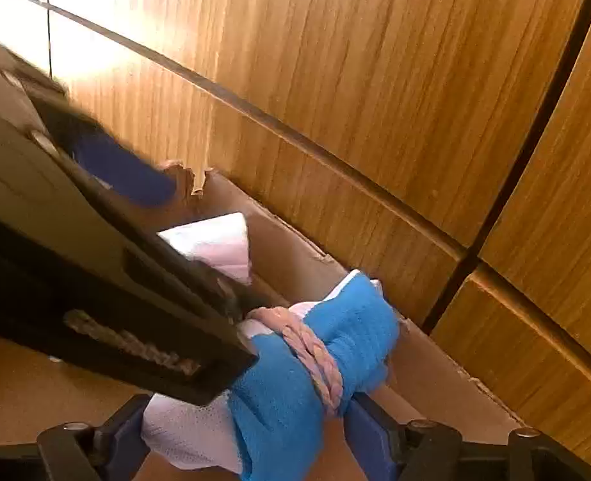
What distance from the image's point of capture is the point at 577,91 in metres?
0.128

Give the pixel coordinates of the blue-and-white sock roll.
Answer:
[291,402]

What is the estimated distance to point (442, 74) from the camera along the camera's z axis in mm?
158

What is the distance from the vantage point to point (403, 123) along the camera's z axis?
0.177 metres

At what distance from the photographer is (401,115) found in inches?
6.96

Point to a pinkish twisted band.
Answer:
(317, 351)

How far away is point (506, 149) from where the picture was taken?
155 millimetres

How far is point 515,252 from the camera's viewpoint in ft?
0.543
